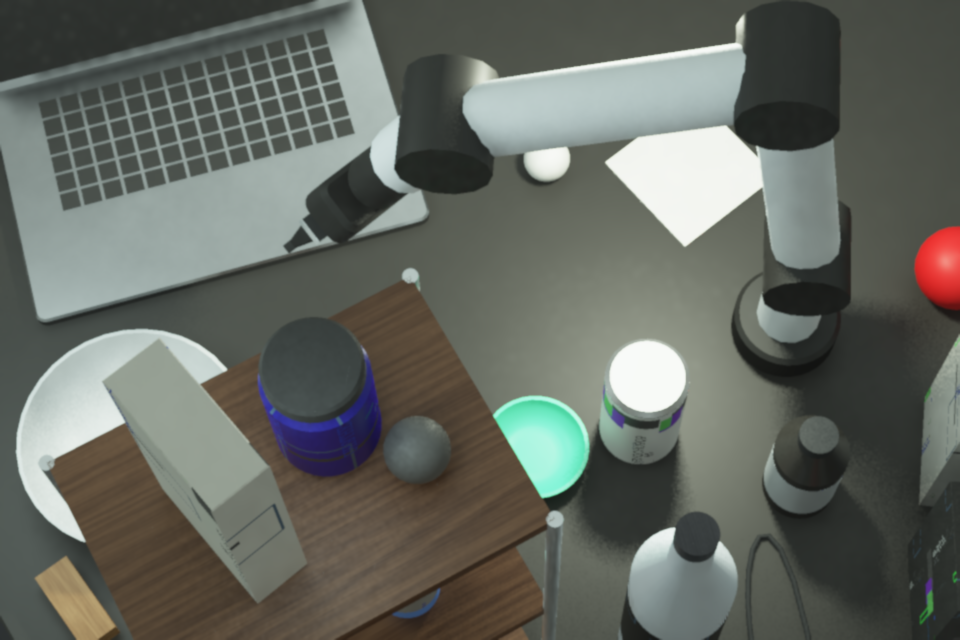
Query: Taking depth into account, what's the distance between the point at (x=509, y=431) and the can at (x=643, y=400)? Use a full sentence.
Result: The point at (x=509, y=431) and the can at (x=643, y=400) sit about 0.16 m from each other.
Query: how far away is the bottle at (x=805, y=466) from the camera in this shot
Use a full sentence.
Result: The z-distance from the camera to the bottle at (x=805, y=466) is 1.49 m.
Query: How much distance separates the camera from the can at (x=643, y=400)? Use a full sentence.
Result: The can at (x=643, y=400) has a depth from the camera of 1.49 m.
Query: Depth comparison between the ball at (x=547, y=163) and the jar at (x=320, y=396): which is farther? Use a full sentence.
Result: Ranking the ball at (x=547, y=163) and the jar at (x=320, y=396) by depth, the farther comes out as the ball.
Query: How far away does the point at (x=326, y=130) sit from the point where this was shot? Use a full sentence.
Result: The point at (x=326, y=130) has a depth from the camera of 1.71 m.
